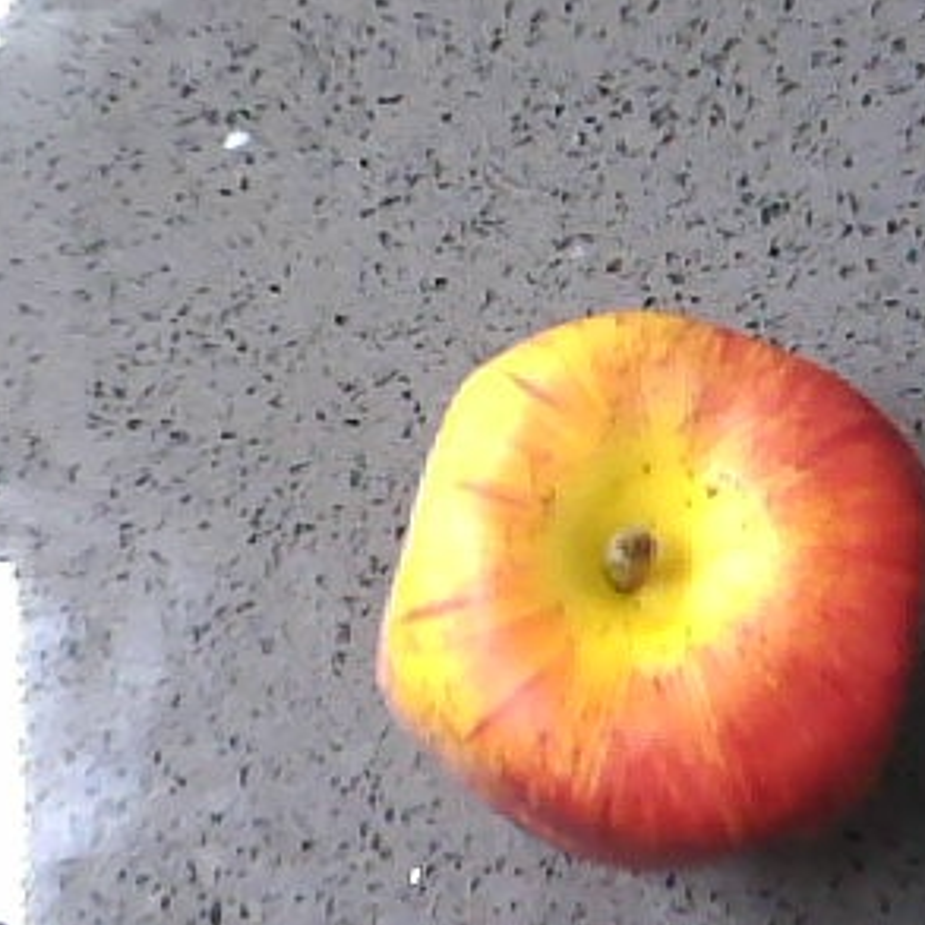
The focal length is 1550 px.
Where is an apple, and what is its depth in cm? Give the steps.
Pixel: (651, 620)
Endpoints: (587, 852), (735, 333)
Size in the image = sqrt((735 - 587)^2 + (852 - 333)^2) = 540 px
Real size: about 6.2 cm
Depth = focal length * real size / size in the image = 1550 * 6.2 / 540 = 17.8 cm
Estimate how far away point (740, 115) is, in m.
0.261
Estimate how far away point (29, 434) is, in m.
0.262
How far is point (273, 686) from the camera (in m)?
0.249
